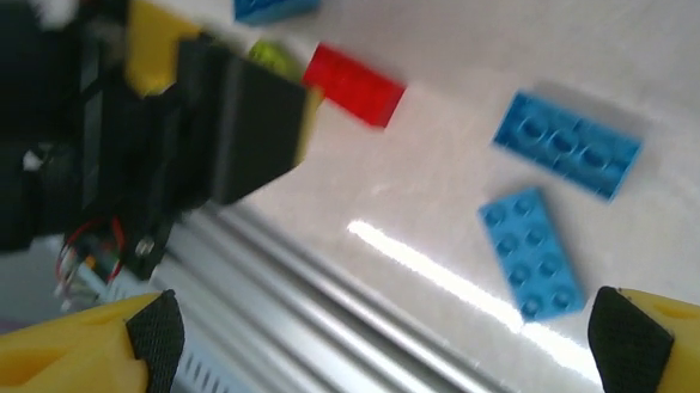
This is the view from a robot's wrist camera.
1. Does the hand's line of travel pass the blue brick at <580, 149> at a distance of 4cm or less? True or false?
false
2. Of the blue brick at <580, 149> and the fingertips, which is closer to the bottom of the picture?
the fingertips
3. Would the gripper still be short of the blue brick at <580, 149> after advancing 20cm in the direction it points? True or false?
false
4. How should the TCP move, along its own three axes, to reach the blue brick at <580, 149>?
right by 9.7cm, down by 3.3cm, forward by 13.4cm
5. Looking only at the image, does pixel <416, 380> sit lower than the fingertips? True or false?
true
